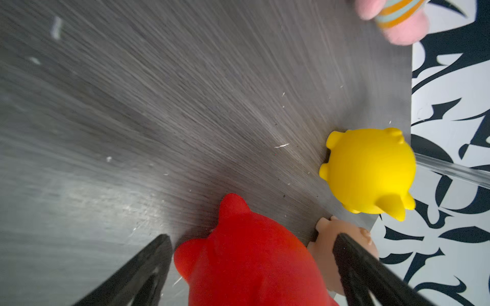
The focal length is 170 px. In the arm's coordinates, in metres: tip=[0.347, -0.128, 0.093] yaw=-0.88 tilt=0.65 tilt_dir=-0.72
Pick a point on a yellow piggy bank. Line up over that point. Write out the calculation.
Yellow piggy bank: pixel (368, 172)
Where the gripper would land: (198, 181)
Offset right in the image ≈ 0.186 m
Offset up in the image ≈ -0.023 m (as if seen from straight overhead; perspective puts the point's pixel above the landing spot)
Image right, in the arm's axes = (cos(yaw), sin(yaw)) = (cos(-0.88), sin(-0.88)) = (0.637, -0.771)
Image up, in the arm's axes = (-sin(yaw), cos(yaw)) = (0.771, 0.637)
Move = offset right · image right + offset up · image up = 0.186 · (0.637, -0.771) + (-0.023) · (0.771, 0.637) = (0.101, -0.158) m
Target = tip + move = (0.347, -0.128) + (0.101, -0.158) = (0.448, -0.286) m
Distance to move = √(0.101² + (-0.158)²) = 0.188 m
Lined up to begin with (within 0.02 m)? 0.188 ≥ 0.02, so no
